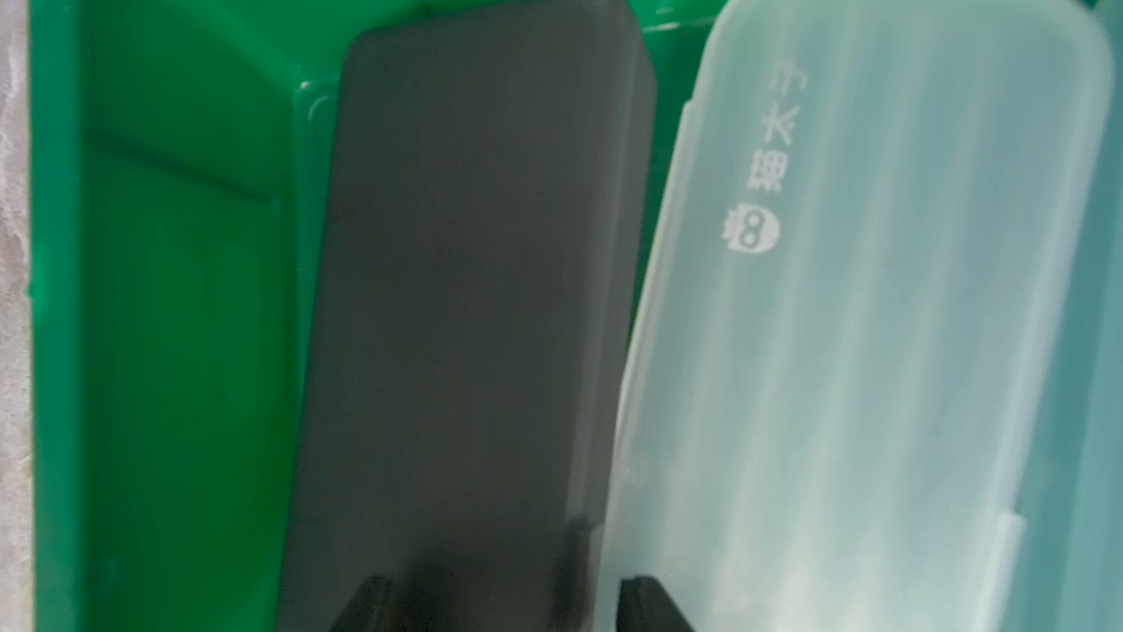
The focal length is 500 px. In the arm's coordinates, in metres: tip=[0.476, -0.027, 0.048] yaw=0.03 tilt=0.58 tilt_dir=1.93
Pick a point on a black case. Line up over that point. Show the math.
Black case: pixel (498, 103)
Where the gripper would land: (514, 596)
Error right in the image ~ -0.003 m
Error up in the image ~ 0.092 m
Image right, in the arm's axes = (cos(yaw), sin(yaw)) = (cos(0.03), sin(0.03)) = (1.000, 0.030)
Image up, in the arm's axes = (-sin(yaw), cos(yaw)) = (-0.030, 1.000)
Move = error right * image right + error up * image up = -0.003 * (1.000, 0.030) + 0.092 * (-0.030, 1.000) = (-0.006, 0.092) m
New position = tip + move = (0.476, -0.027) + (-0.006, 0.092) = (0.470, 0.065) m
Length of the move = sqrt((-0.006)**2 + 0.092**2) = 0.092 m
Lined up before moving (within 0.02 m)? 0.092 >= 0.02, so no
